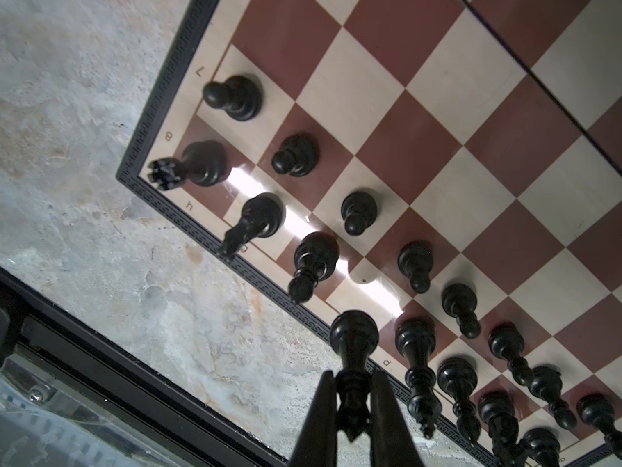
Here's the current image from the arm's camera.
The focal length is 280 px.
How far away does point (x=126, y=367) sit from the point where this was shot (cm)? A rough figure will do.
Roughly 22 cm.
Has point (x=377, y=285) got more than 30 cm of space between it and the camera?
Nope
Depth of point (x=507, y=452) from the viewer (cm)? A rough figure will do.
12 cm from the camera.
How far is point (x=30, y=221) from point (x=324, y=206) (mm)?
Just about 182 mm.
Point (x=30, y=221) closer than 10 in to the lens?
Yep
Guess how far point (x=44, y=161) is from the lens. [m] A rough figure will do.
Close to 0.17 m.
